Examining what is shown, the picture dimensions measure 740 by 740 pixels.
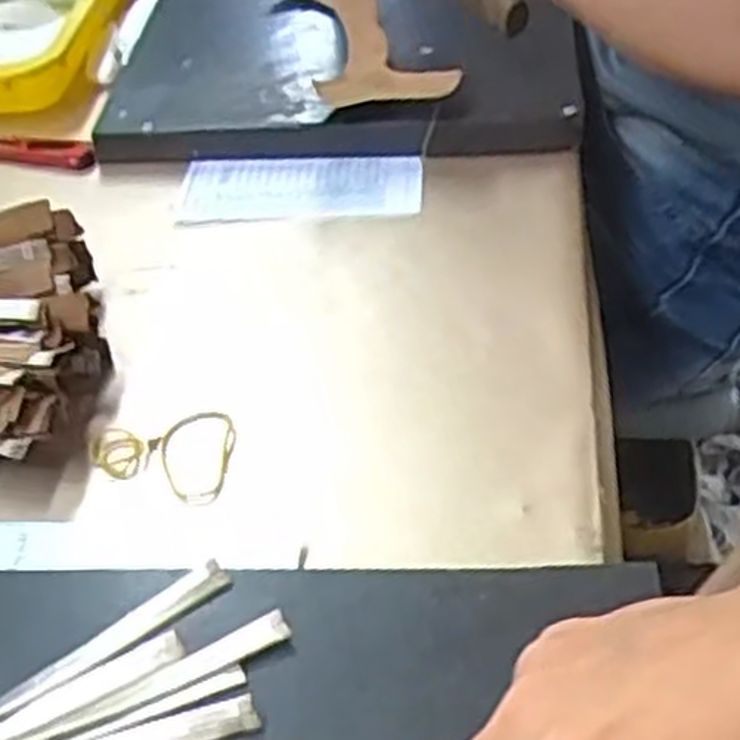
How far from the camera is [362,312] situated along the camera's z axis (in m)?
0.543

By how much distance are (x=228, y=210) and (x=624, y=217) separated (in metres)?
0.258

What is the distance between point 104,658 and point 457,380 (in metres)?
0.214

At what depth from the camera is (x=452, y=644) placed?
37.1cm

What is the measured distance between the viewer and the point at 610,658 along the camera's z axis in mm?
261

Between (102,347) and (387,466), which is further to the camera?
(102,347)

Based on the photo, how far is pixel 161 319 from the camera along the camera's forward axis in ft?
1.854

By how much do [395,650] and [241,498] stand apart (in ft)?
0.382

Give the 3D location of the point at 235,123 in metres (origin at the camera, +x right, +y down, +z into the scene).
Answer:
(-0.081, -0.148, 0.653)

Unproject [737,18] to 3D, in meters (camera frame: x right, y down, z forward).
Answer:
(0.172, -0.164, 0.505)

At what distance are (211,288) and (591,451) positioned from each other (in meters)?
0.226

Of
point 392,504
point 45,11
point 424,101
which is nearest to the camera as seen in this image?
point 392,504

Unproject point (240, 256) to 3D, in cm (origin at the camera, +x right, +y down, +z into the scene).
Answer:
(-7.2, -6.2, 59.7)

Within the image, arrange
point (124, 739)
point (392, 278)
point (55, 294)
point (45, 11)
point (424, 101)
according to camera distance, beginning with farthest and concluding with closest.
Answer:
point (45, 11) → point (424, 101) → point (392, 278) → point (55, 294) → point (124, 739)

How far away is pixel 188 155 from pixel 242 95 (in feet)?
0.176

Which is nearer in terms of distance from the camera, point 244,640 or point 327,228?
point 244,640

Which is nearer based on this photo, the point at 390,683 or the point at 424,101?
the point at 390,683

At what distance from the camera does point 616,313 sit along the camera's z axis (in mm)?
710

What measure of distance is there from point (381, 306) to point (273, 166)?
0.514 feet

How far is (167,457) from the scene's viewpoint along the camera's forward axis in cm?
48.5

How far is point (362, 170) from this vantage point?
640mm

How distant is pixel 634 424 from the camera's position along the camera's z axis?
788mm

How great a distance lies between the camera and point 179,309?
1.873 ft
